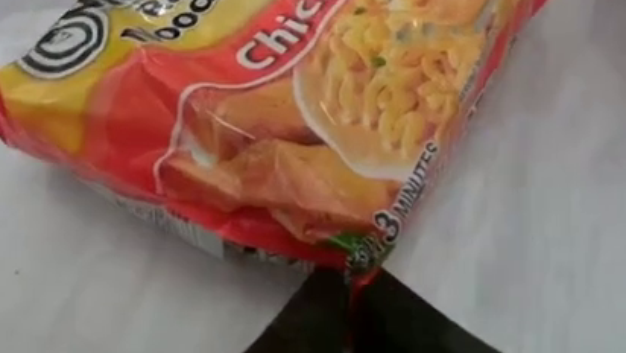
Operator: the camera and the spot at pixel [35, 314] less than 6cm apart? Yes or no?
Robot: no
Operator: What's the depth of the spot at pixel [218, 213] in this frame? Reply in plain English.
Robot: 9.9cm from the camera.
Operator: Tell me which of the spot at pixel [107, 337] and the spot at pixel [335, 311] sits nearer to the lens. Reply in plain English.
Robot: Closer: the spot at pixel [335, 311]
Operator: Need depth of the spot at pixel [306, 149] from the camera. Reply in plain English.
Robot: The spot at pixel [306, 149] sits about 9.8cm away.
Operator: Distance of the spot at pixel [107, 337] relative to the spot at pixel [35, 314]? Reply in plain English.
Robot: They're about 1.9cm apart.
